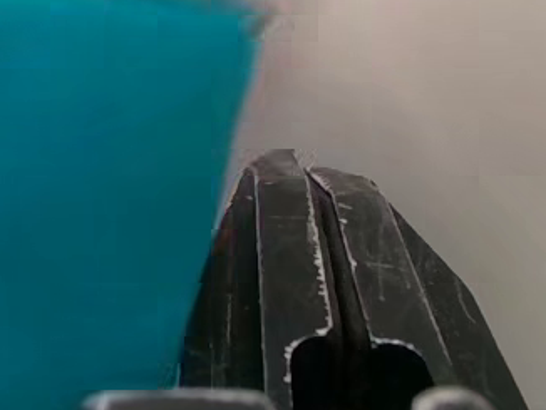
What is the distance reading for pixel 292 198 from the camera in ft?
0.247

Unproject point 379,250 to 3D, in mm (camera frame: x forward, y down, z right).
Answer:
(70, 5, 11)

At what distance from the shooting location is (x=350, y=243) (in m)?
0.071

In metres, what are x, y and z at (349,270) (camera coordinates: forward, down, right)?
(0.068, 0.007, 0.008)

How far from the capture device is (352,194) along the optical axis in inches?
3.04

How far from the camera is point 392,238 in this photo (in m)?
0.071

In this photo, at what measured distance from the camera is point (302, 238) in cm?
6.9

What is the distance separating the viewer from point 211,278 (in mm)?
67

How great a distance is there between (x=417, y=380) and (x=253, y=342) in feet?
0.049

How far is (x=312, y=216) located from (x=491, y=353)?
2.2 cm

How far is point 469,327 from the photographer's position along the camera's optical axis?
65 mm

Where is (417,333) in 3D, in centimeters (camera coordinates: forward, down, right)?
(6.2, 1.2, 1.3)

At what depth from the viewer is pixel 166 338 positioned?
67 millimetres

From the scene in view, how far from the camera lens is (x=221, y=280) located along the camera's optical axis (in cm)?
6.7
